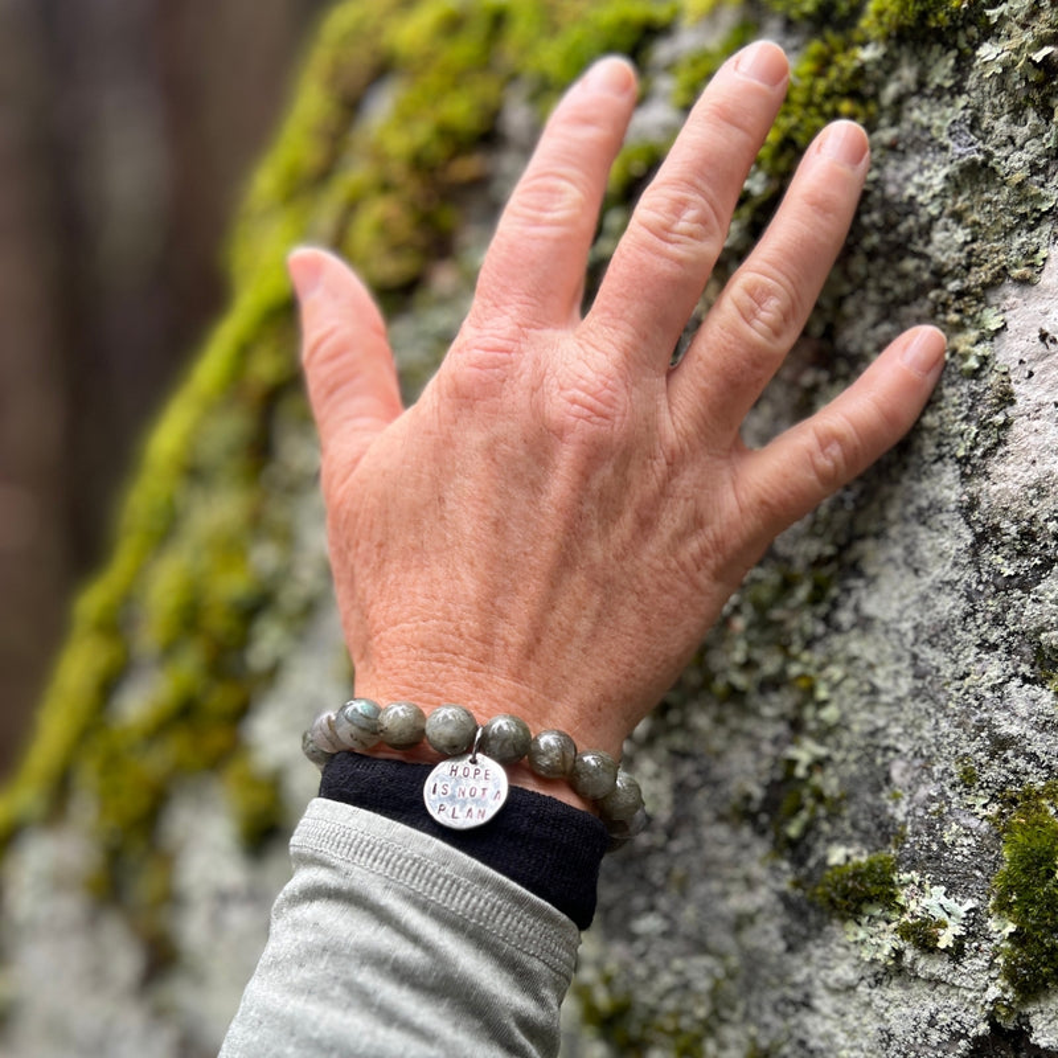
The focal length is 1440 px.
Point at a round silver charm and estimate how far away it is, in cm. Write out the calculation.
Pixel: (466, 791)
Edge pixels: (426, 810), (505, 773)
Size in pixels = sqrt((505 - 426)^2 + (810 - 773)^2) = 87 px
Actual size ≈ 1.9 cm
Depth = focal length * actual size / size in pixels = 1440 * 1.9 / 87 = 31.4 cm
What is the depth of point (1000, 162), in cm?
34.0
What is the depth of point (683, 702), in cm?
39.6
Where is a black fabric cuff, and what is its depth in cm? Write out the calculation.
Pixel: (500, 843)
Edge pixels: (328, 766), (598, 874)
Size in pixels = sqrt((598 - 328)^2 + (874 - 766)^2) = 291 px
Actual size ≈ 6.2 cm
Depth = focal length * actual size / size in pixels = 1440 * 6.2 / 291 = 30.7 cm
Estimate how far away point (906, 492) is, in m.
0.351
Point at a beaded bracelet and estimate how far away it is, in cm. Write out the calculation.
Pixel: (479, 762)
Edge pixels: (312, 722), (640, 799)
Size in pixels = sqrt((640 - 312)^2 + (799 - 722)^2) = 337 px
Actual size ≈ 7.3 cm
Depth = focal length * actual size / size in pixels = 1440 * 7.3 / 337 = 31.2 cm
